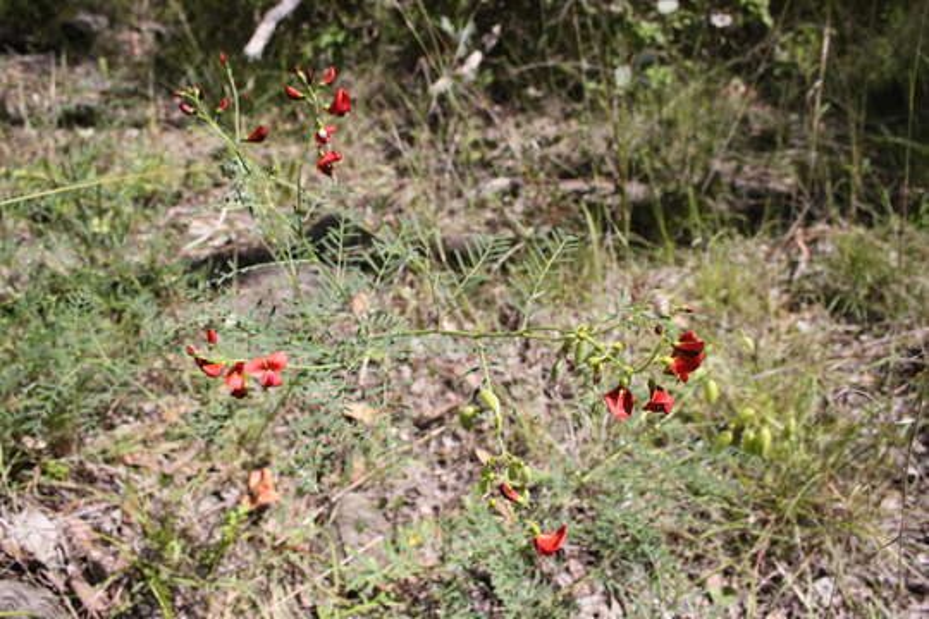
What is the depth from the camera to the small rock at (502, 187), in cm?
120.8
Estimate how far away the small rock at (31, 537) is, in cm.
85.3
